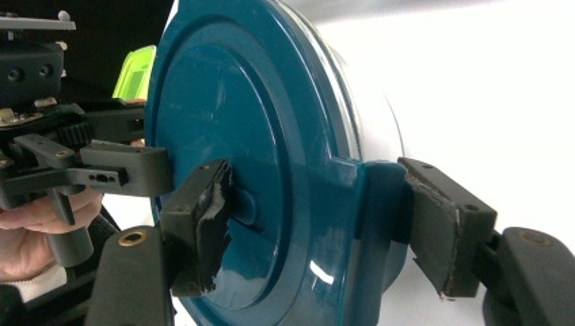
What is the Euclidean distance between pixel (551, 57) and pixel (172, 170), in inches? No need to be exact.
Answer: Just about 7in.
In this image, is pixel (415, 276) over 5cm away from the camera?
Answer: Yes.
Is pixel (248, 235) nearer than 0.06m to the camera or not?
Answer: No.
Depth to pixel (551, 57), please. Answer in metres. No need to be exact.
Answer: Somewhere near 0.12m.
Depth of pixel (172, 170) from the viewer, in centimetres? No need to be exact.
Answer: The depth is 16cm.
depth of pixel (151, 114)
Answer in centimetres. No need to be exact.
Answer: It's about 17cm away.
